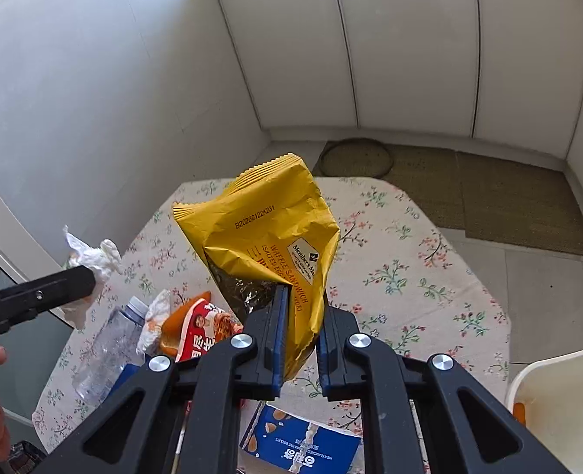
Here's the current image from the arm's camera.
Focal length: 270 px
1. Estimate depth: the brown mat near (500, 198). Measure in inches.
24.2 in, roughly.
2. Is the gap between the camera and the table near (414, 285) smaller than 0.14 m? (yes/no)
no
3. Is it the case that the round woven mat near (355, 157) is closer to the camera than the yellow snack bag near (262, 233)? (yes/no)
no
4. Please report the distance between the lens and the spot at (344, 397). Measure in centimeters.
It's 6.7 cm away.
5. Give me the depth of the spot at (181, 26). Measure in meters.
About 0.547 m from the camera.
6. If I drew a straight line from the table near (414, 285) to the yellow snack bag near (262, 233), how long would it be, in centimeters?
Around 22.7 cm, point to point.
